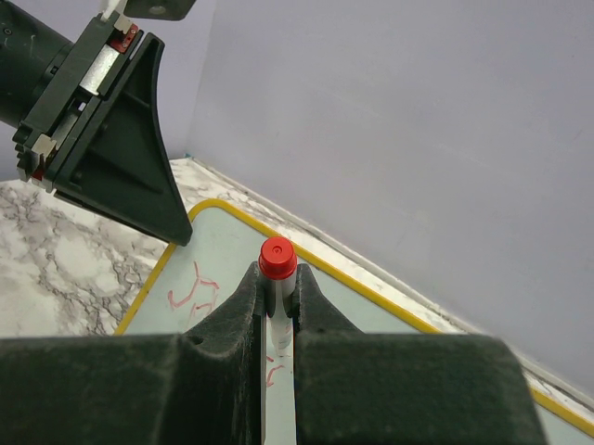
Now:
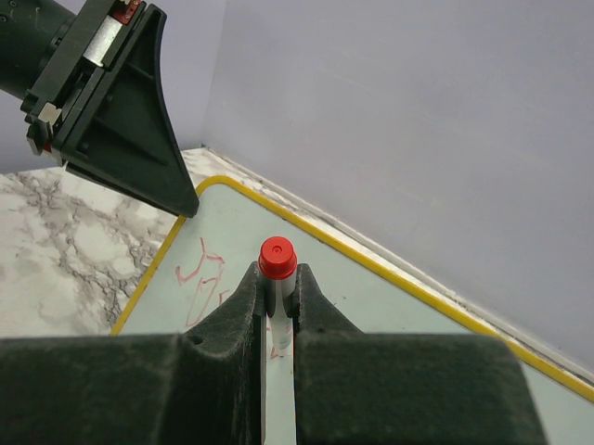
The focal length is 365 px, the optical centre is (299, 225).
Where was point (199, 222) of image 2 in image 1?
[192, 247]
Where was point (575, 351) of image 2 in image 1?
[554, 364]
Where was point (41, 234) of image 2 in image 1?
[19, 249]
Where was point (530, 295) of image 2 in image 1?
[511, 309]
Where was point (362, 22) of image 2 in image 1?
[350, 39]
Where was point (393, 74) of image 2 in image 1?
[379, 91]
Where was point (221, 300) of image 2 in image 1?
hidden
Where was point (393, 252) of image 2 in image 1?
[378, 266]
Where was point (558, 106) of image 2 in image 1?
[538, 127]
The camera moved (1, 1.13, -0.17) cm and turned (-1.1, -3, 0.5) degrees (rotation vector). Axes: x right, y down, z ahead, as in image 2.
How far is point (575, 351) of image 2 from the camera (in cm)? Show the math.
Same point in image 1: (554, 364)
Lens distortion: small
Without the rotation = (554, 364) rotated by (1.1, 3, -0.5) degrees = (583, 359)
Disparity in x = 583 - 575 = 8 px, too small to triangulate
Depth by eye ≈ 54.5 cm
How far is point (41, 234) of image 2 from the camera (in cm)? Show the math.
Same point in image 1: (19, 249)
Lens distortion: small
Without the rotation = (19, 249) rotated by (1.1, 3, -0.5) degrees = (49, 243)
Disparity in y = 243 - 234 = 9 px, too small to triangulate
Depth by eye ≈ 42.4 cm
